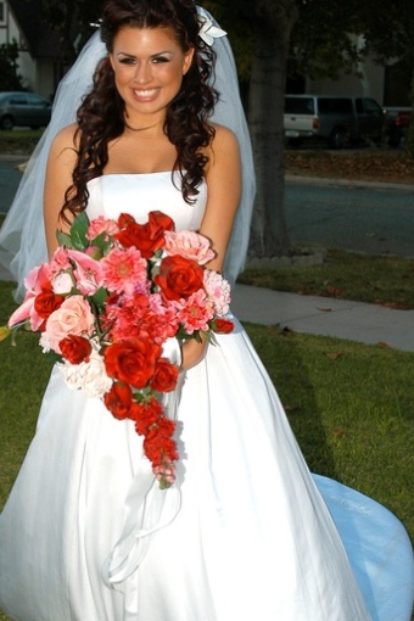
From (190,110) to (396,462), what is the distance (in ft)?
8.79

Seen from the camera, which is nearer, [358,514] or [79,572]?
[79,572]

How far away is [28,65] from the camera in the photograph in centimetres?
5496

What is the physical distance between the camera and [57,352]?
322 centimetres

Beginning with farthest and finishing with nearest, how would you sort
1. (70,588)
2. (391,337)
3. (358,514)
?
(391,337) > (358,514) > (70,588)

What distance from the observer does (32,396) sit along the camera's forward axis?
6.91m

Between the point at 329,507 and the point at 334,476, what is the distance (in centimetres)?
81

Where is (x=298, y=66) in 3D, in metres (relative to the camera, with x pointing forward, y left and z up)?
(31.86, -2.59, 6.87)

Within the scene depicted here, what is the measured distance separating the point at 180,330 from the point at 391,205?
17.4 metres

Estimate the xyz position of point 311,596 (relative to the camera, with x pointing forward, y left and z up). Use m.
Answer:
(3.46, -0.32, -0.88)

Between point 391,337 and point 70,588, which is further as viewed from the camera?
point 391,337

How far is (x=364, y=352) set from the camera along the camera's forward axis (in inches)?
323

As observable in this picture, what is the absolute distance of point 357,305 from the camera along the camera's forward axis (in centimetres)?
1003

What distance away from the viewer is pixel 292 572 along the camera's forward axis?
3.45 meters

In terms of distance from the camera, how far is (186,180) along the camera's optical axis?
3736 millimetres

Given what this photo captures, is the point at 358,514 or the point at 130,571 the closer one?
the point at 130,571

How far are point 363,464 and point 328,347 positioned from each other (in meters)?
2.51

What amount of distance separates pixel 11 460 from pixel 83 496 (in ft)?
7.70

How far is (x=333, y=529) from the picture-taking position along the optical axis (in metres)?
3.76

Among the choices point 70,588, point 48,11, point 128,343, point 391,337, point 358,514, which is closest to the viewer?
point 128,343

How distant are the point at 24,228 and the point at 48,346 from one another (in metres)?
1.36

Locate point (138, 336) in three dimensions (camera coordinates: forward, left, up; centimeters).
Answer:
(312, 19, -7)

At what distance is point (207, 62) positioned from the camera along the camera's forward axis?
13.2ft
